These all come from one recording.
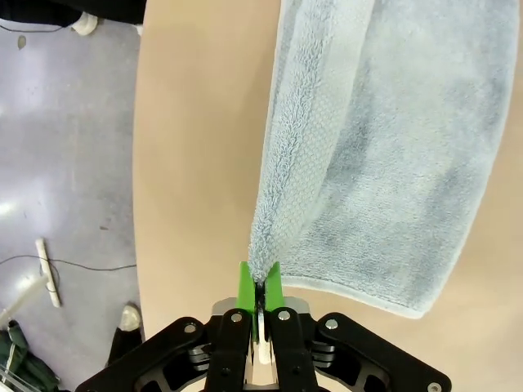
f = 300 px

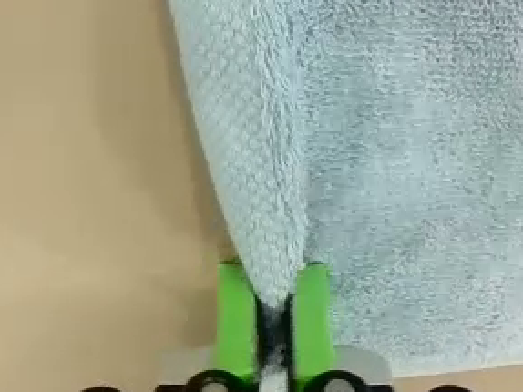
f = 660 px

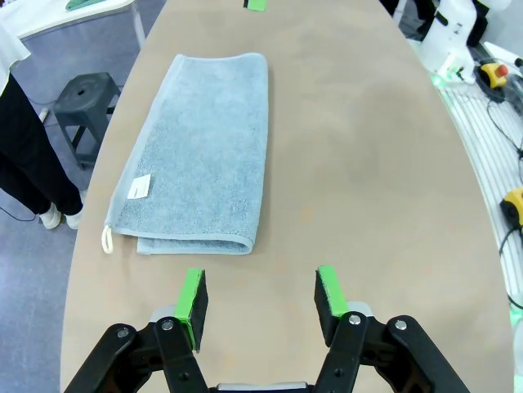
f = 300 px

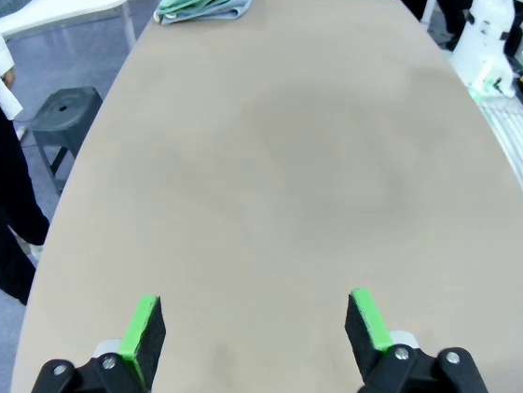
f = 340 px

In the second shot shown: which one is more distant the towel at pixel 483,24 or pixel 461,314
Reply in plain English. Of the towel at pixel 483,24 and pixel 461,314, the one sitting further away is pixel 461,314.
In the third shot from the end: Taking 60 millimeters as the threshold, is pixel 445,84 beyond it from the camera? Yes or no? yes
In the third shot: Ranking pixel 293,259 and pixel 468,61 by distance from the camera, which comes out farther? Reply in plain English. When pixel 293,259 and pixel 468,61 are compared by camera distance, the farther is pixel 468,61.
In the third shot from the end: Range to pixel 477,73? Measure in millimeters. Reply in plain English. Pixel 477,73 is at a depth of 138 millimeters.
